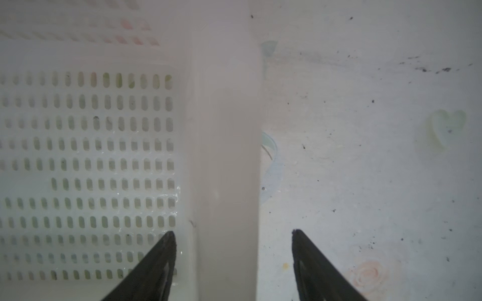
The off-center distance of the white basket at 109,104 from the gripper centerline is 10.2 cm to the left.
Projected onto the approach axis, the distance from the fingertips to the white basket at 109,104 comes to 7.9 cm.
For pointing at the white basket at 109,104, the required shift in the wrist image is up.
